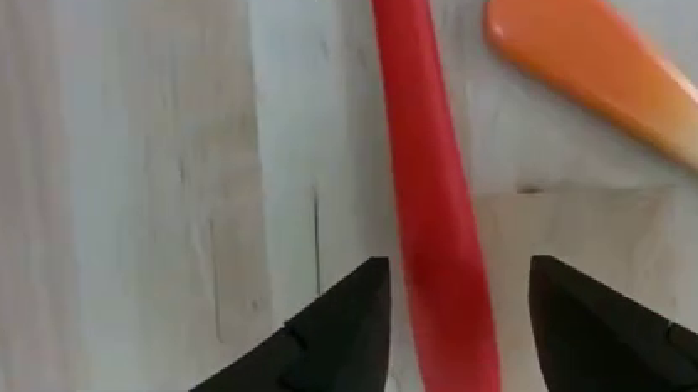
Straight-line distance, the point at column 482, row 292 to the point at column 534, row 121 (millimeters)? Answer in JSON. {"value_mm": 38}
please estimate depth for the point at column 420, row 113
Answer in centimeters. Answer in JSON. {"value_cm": 10.9}
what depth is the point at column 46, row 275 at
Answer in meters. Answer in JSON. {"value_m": 0.132}
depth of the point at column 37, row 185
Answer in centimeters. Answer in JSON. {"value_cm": 13.1}
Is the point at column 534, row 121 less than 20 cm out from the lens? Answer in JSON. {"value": true}
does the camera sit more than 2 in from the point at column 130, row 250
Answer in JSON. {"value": true}
